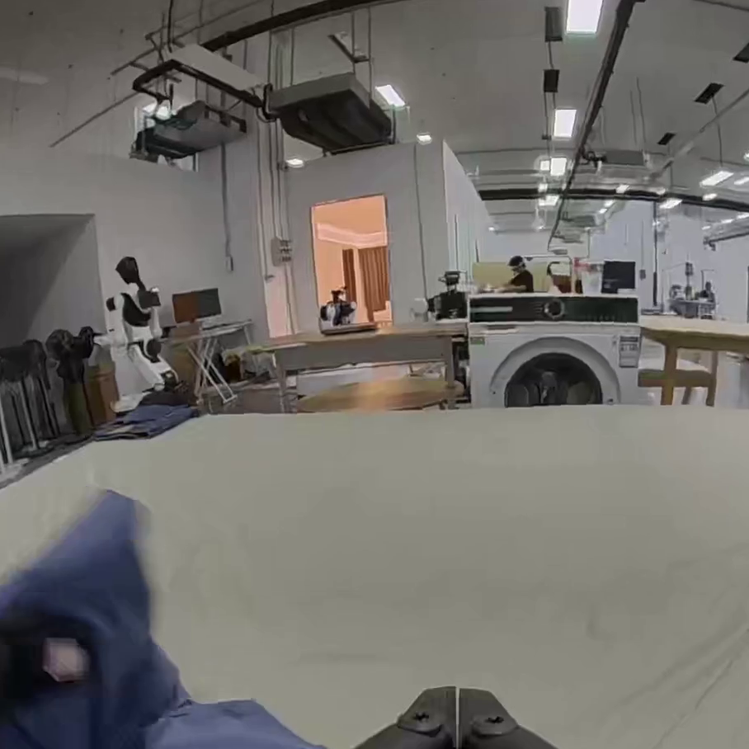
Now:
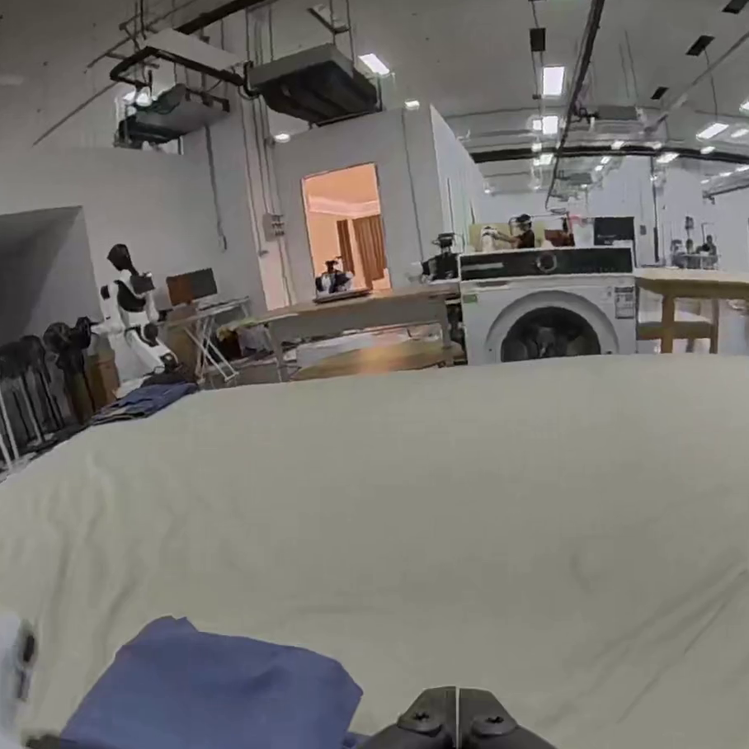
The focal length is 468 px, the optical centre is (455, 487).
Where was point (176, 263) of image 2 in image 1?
[182, 281]
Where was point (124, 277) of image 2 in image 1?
[131, 290]
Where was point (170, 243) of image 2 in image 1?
[178, 260]
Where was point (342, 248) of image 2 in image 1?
[347, 278]
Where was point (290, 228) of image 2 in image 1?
[297, 254]
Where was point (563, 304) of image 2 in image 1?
[568, 351]
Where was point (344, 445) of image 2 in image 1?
[354, 484]
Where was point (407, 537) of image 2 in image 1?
[424, 585]
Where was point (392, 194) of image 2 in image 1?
[399, 227]
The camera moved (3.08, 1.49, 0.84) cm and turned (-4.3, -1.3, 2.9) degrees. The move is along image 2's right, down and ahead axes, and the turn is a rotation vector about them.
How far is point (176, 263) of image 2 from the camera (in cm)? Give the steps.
Match in image 1: (182, 281)
Lens distortion: too large to triangulate
Depth: about 473.8 cm
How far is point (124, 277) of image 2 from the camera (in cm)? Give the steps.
Match in image 1: (131, 290)
Lens distortion: too large to triangulate
Depth: about 297.3 cm
